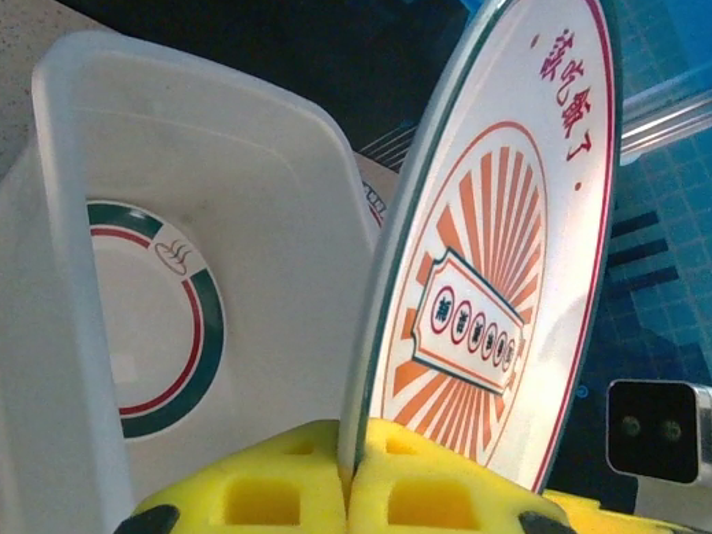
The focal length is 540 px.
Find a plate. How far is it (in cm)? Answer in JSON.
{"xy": [161, 298], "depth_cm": 43.1}
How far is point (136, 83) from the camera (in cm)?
28.9
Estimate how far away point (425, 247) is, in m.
0.113
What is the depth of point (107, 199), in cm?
41.1
